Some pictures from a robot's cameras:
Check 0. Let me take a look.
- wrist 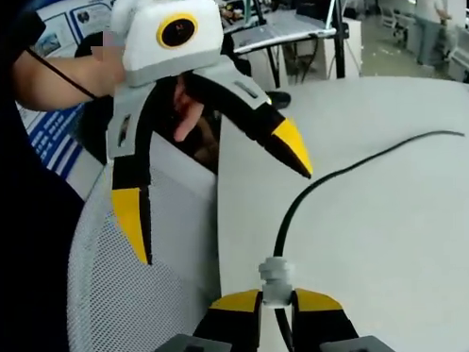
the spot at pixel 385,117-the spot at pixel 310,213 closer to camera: The spot at pixel 310,213.
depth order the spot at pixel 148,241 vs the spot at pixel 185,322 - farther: The spot at pixel 185,322.
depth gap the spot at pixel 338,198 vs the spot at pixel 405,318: 133 millimeters.
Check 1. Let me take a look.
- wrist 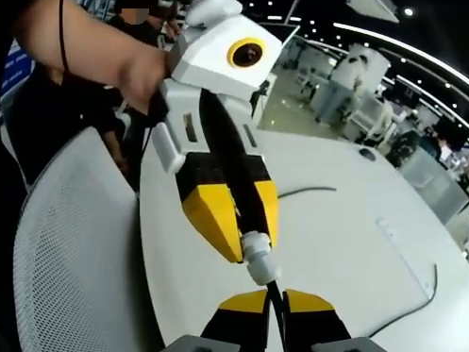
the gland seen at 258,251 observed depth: 108 millimeters.
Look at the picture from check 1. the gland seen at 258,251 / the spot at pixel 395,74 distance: 5486 millimeters.
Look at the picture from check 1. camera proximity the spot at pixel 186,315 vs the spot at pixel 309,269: The spot at pixel 186,315.
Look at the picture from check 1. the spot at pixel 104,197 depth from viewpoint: 269 millimeters.
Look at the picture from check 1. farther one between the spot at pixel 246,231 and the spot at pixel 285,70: The spot at pixel 285,70.
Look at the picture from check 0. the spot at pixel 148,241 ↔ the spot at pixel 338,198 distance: 243 millimeters.
